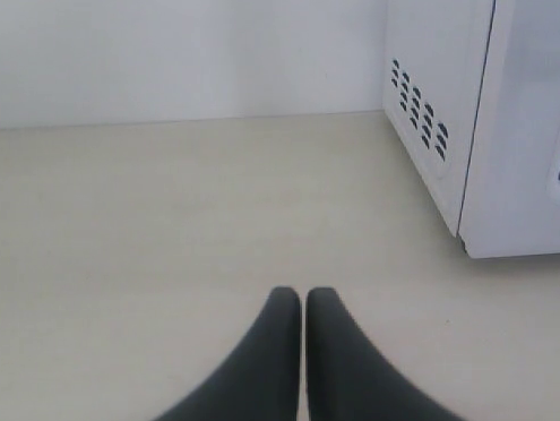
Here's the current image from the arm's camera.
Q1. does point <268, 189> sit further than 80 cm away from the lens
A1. nope

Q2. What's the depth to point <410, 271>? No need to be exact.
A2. 39 cm

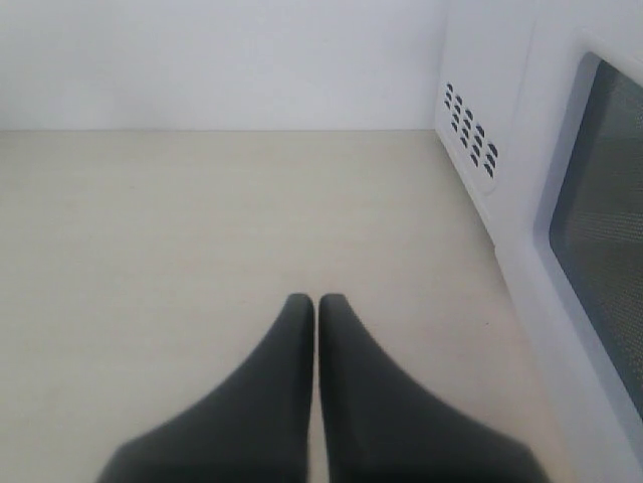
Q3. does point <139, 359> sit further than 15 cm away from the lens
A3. yep

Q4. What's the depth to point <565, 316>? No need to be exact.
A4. 30 cm

